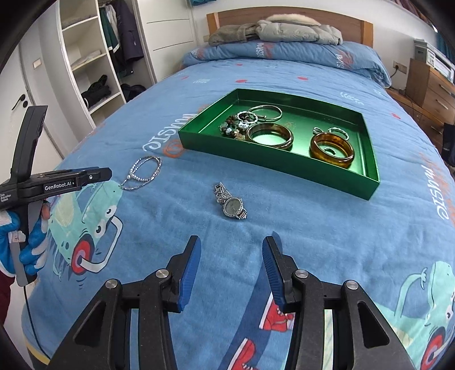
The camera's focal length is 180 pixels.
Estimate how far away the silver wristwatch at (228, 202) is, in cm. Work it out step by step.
Real size ≈ 1.9 cm
Endpoints: (222, 206), (237, 197)
Apparent size = √((237 − 222)² + (206 − 197)²) = 17 px
Depth = focal length × real size / apparent size = 180 × 1.9 / 17 = 20.1 cm
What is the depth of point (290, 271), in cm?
7.5
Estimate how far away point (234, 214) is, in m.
0.187
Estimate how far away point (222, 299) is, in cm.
14.0
